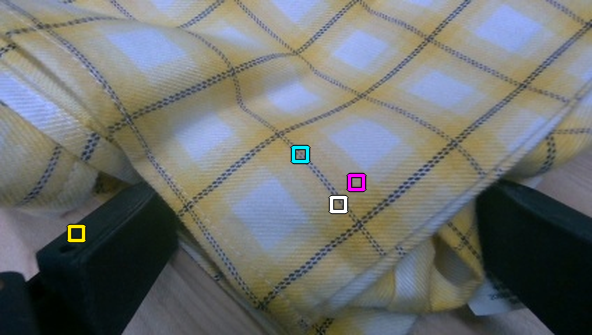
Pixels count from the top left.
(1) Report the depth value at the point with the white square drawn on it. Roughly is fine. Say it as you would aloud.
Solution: seven centimetres
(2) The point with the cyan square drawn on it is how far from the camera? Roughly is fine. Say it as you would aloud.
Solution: eight centimetres
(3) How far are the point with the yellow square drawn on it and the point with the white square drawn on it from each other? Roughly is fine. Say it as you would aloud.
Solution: five centimetres
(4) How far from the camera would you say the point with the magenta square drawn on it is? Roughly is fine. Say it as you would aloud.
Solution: seven centimetres
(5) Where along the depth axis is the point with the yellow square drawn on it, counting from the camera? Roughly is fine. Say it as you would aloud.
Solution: six centimetres
